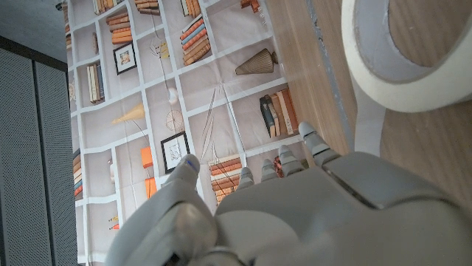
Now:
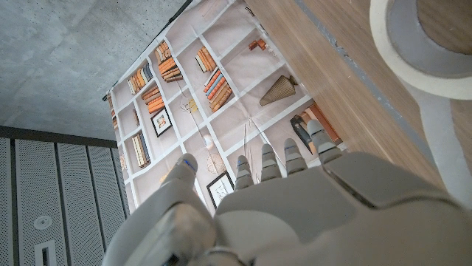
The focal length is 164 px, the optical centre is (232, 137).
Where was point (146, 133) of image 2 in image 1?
[105, 66]
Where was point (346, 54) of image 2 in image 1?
[321, 37]
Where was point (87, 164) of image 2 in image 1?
[31, 82]
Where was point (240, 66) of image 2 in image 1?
[225, 22]
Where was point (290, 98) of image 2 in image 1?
[267, 76]
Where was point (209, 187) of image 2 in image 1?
[163, 143]
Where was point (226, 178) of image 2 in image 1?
[182, 138]
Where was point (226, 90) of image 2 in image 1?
[205, 45]
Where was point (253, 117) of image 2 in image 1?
[225, 83]
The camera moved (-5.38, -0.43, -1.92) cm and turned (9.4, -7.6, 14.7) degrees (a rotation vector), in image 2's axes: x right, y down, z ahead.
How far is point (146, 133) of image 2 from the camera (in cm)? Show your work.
In image 1: (105, 66)
Lens distortion: small, but non-square pixels can throw off triangulation
Estimated depth ≈ 77.7 cm
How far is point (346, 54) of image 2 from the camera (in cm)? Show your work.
In image 1: (321, 37)
Lens distortion: small, but non-square pixels can throw off triangulation
Estimated depth ≈ 26.3 cm
